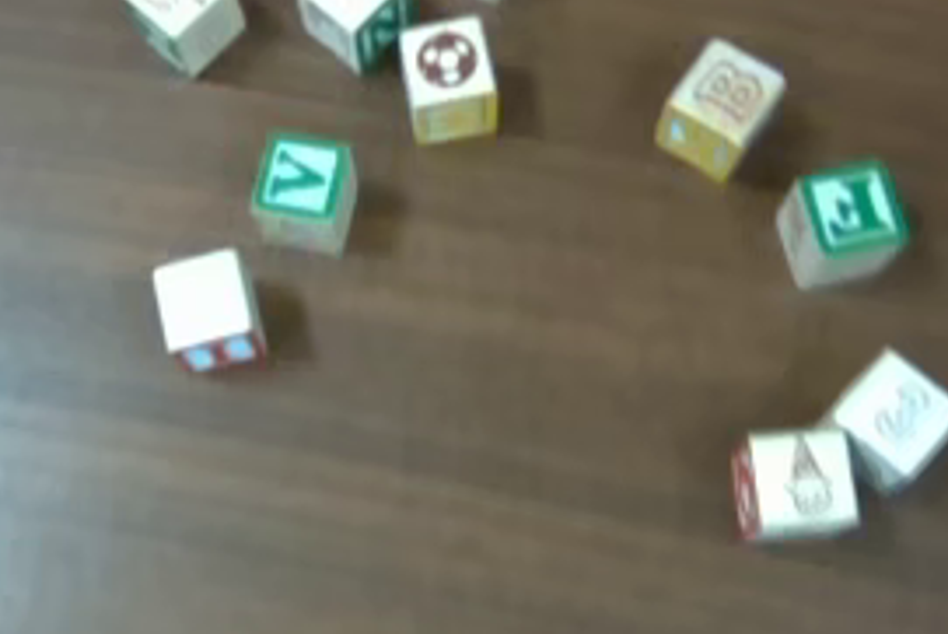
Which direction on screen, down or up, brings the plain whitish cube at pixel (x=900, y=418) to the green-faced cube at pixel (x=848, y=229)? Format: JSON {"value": "up"}
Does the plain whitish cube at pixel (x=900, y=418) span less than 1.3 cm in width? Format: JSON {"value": false}
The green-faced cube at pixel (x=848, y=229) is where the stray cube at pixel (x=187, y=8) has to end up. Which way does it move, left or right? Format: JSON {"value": "right"}
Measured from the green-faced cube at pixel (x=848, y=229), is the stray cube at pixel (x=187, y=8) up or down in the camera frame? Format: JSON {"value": "up"}
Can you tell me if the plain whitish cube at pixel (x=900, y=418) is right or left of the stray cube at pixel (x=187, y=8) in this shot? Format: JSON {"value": "right"}
